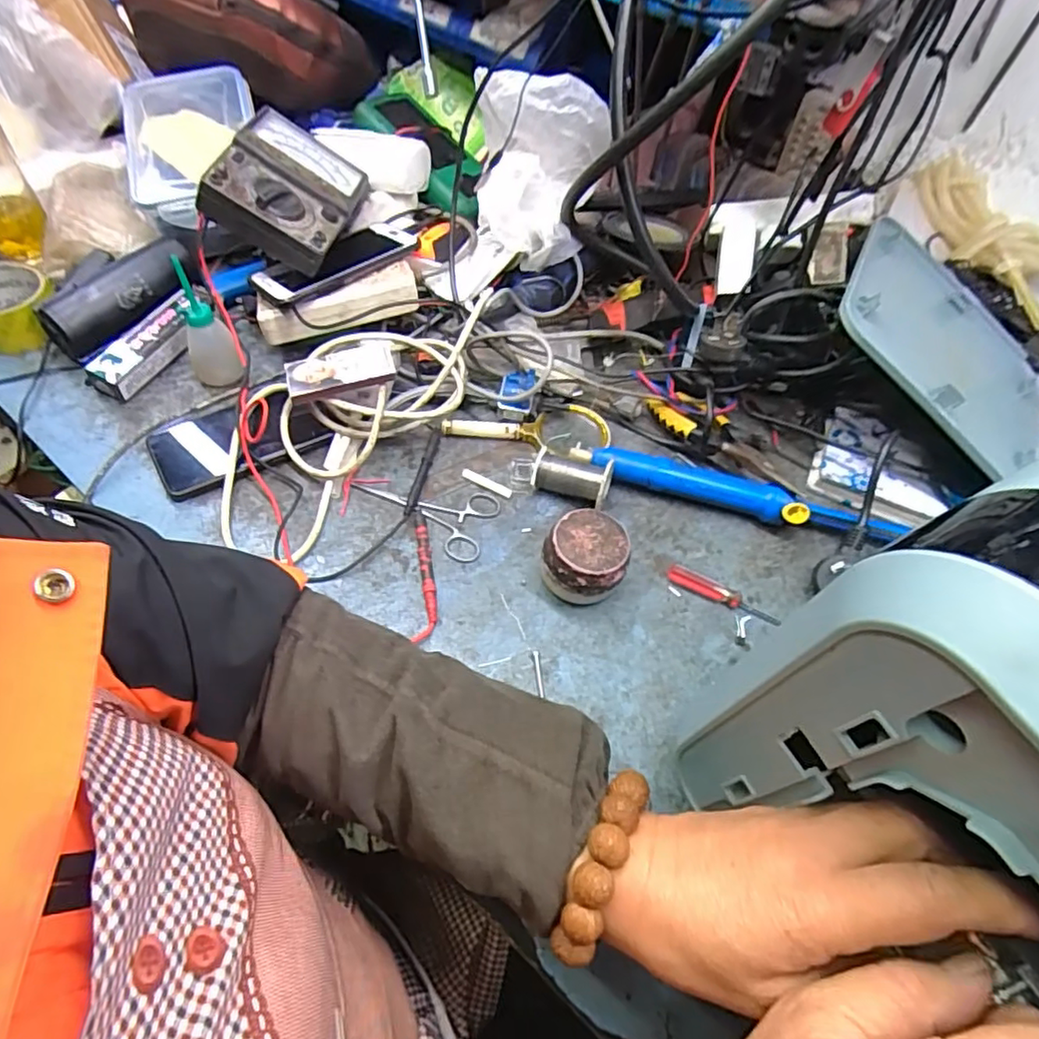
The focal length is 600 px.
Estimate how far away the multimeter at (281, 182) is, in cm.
56.1
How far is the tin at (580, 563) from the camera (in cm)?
45.5
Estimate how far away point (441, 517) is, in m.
0.507
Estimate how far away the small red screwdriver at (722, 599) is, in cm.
46.7
